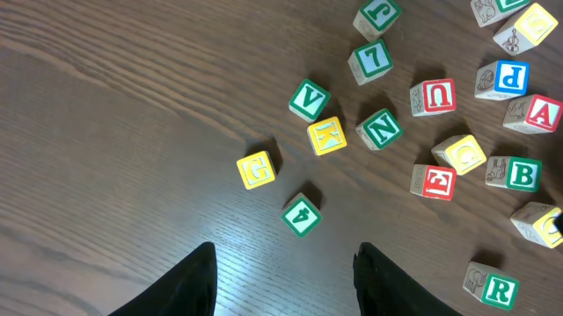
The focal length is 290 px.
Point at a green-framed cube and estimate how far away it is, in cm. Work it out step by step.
Pixel: (311, 96)
Edges: (299, 116), (319, 86)
Size in the image = sqrt((319 - 299)**2 + (116 - 86)**2) = 36 px
True size ~ 3.4 cm
Distance from the camera = focal length * true size / size in the image = 290 * 3.4 / 36 = 27.4 cm
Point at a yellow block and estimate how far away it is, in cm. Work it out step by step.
Pixel: (255, 165)
Edges: (241, 175), (271, 164)
Size in the image = sqrt((271 - 241)**2 + (175 - 164)**2) = 32 px
True size ~ 3.1 cm
Distance from the camera = focal length * true size / size in the image = 290 * 3.1 / 32 = 28.1 cm
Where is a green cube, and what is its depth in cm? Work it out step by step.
Pixel: (302, 218)
Edges: (288, 203), (313, 227)
Size in the image = sqrt((313 - 288)**2 + (227 - 203)**2) = 35 px
True size ~ 3.3 cm
Distance from the camera = focal length * true size / size in the image = 290 * 3.3 / 35 = 27.3 cm
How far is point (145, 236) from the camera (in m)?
0.311
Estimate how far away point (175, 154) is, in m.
0.308
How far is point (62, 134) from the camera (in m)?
0.312
